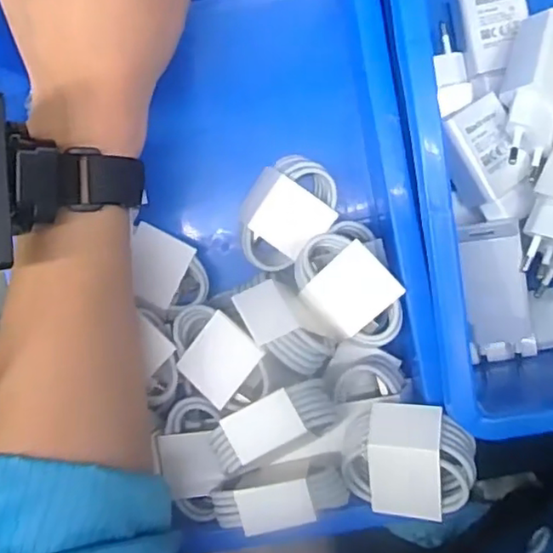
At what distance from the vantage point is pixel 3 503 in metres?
0.253

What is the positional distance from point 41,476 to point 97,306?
76 mm

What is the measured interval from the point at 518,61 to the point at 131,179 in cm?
19.9

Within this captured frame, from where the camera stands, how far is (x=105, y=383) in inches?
10.99

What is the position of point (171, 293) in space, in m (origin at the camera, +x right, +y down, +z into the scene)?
(-0.059, 0.010, 0.342)

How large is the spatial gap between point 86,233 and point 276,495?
0.151m

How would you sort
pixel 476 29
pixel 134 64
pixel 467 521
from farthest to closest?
pixel 467 521
pixel 476 29
pixel 134 64

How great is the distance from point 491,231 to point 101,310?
195 millimetres

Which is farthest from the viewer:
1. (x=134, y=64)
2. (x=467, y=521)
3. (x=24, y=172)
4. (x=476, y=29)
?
(x=467, y=521)

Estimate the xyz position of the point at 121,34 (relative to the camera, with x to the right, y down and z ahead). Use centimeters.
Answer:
(-6.8, -10.5, 26.6)

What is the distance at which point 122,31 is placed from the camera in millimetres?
266

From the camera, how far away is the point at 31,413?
0.264 metres

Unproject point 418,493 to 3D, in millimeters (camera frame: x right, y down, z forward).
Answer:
(69, 105, 296)

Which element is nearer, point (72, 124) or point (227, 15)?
point (72, 124)

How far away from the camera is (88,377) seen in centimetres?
27.5

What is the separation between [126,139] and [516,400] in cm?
24.9

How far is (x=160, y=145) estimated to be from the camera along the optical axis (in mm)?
356

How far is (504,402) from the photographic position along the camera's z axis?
0.342 meters

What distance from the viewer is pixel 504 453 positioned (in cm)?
51.4

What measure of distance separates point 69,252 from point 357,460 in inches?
6.81

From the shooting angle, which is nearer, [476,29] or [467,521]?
[476,29]

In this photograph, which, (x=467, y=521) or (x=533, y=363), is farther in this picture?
(x=467, y=521)

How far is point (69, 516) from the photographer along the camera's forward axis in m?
0.262
